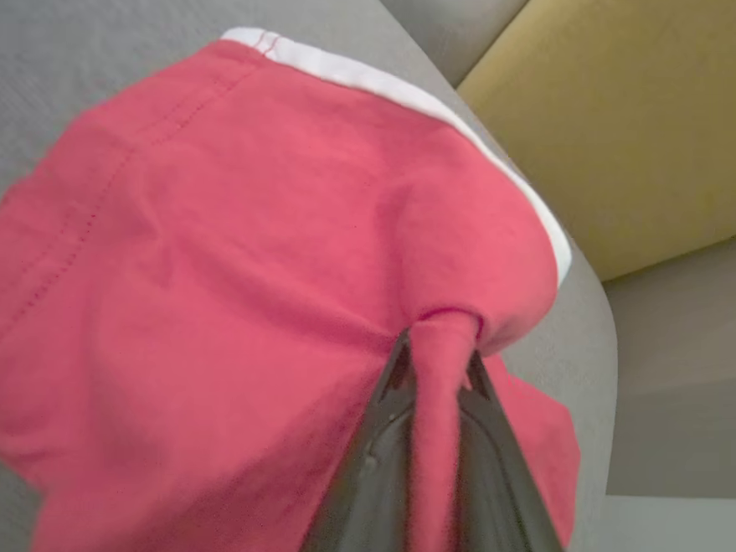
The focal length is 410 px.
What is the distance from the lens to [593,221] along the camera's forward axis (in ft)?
1.44

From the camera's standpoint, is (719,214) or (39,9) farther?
(719,214)

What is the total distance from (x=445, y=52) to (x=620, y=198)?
264 mm

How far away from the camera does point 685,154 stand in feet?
1.15

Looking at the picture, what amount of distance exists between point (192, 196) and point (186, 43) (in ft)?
0.30

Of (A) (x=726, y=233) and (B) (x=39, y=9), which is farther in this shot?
(A) (x=726, y=233)

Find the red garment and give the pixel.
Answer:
(227, 245)

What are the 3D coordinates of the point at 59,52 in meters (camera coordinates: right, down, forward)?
(-0.118, -0.086, 0.178)

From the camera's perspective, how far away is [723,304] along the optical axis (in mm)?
365

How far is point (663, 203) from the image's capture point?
38.7 cm

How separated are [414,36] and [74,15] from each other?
1.178 feet

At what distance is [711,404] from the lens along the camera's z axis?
34.5 cm

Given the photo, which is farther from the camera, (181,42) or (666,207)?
(666,207)

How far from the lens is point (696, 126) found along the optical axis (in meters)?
0.33

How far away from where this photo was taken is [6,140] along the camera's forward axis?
15.9cm

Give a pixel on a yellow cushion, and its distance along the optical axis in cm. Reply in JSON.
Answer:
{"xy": [687, 95], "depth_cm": 32.2}

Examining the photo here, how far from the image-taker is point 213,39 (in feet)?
0.73

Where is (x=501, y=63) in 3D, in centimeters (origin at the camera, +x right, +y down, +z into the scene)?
(14.1, -22.4, 43.2)

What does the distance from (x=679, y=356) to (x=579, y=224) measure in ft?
0.58
